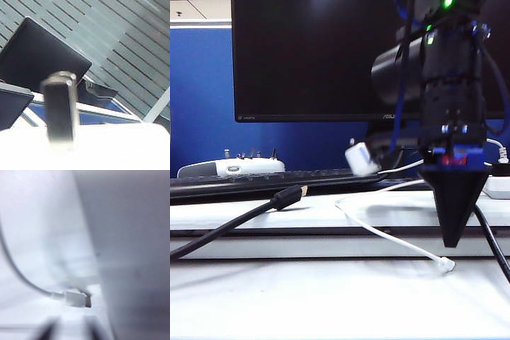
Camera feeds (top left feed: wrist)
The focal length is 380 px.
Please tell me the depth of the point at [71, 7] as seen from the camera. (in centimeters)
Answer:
203.9 cm
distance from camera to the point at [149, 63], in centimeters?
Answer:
182.2 cm
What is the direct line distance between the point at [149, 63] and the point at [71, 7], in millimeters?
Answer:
532 mm
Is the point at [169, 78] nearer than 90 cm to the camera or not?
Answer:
nope
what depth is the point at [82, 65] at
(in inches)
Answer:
52.8 in
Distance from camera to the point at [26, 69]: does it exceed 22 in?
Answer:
yep
